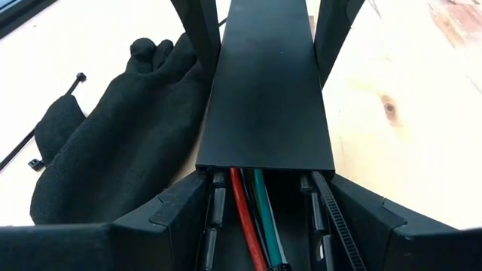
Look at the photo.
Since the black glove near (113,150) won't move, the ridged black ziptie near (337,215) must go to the left in the image to meet it.
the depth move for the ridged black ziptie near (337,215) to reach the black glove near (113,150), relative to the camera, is farther
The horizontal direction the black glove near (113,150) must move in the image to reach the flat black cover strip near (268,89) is right.
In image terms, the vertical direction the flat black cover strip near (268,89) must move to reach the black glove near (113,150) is down.
